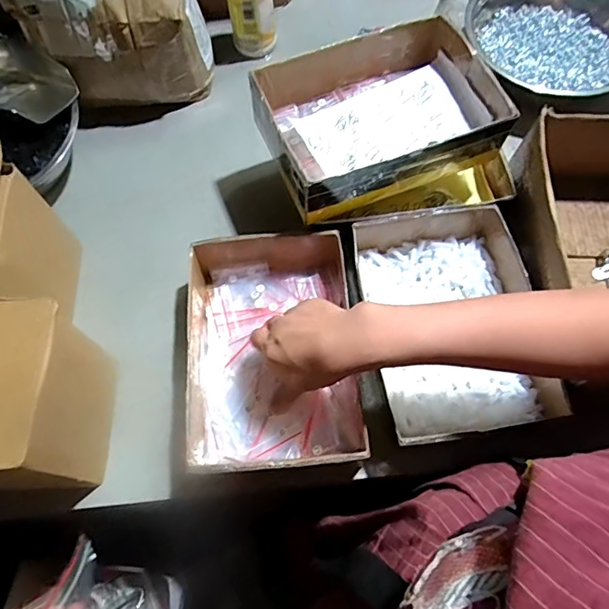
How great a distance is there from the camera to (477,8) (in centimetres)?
67.8

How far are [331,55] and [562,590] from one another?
550 mm

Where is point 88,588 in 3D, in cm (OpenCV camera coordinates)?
(-30.6, 40.2, 68.0)

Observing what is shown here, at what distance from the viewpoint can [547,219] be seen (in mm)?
495

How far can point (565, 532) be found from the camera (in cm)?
23.4

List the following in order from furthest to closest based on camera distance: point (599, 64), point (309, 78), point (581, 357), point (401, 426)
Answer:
1. point (599, 64)
2. point (309, 78)
3. point (401, 426)
4. point (581, 357)

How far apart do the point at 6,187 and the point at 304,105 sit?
0.34 meters

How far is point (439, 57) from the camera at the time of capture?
1.947 feet

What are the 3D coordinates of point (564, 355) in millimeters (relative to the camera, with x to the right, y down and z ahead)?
(193, 38, 360)

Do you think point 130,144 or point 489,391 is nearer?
point 489,391

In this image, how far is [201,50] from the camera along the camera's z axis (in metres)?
0.67

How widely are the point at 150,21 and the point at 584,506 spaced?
2.121 ft

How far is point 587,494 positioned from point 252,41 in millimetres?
710

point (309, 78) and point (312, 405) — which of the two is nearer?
point (312, 405)

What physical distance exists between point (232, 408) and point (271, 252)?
0.594ft

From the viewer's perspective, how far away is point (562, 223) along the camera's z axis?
61.4 centimetres

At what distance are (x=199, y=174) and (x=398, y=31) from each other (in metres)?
0.31

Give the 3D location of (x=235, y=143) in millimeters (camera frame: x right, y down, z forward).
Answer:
(-97, -227, 679)

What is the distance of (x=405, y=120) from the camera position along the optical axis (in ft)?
1.90

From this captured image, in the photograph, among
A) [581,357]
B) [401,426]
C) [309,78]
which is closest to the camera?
[581,357]

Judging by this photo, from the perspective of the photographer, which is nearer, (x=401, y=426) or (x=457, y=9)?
(x=401, y=426)

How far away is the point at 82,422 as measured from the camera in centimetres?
47.1

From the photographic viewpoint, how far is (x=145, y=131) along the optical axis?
0.70 m
